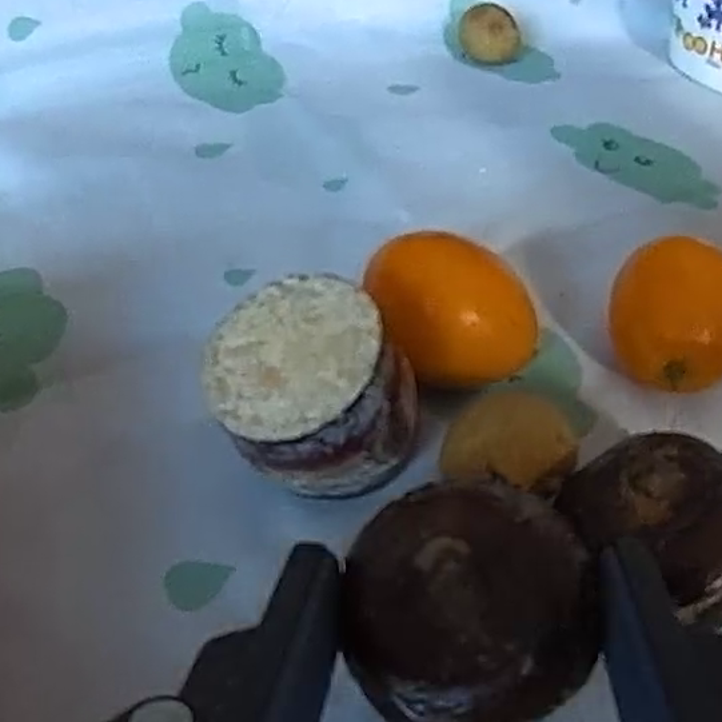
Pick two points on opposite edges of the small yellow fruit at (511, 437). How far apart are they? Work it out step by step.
Physical span ≈ 2.6 cm
Endpoints: (450, 426), (578, 451)
Span in the image = sqrt((578 - 450)^2 + (451 - 426)^2) = 130 px
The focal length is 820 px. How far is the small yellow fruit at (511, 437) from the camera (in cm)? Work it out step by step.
Depth = focal length * physical span / span in the image = 820 * 2.6 / 130 = 16.4 cm
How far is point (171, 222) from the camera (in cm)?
23.1
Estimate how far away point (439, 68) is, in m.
0.33
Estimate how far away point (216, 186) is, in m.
0.25
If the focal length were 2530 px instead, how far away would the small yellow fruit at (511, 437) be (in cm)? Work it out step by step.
Depth = focal length * physical span / span in the image = 2530 * 2.6 / 130 = 50.6 cm
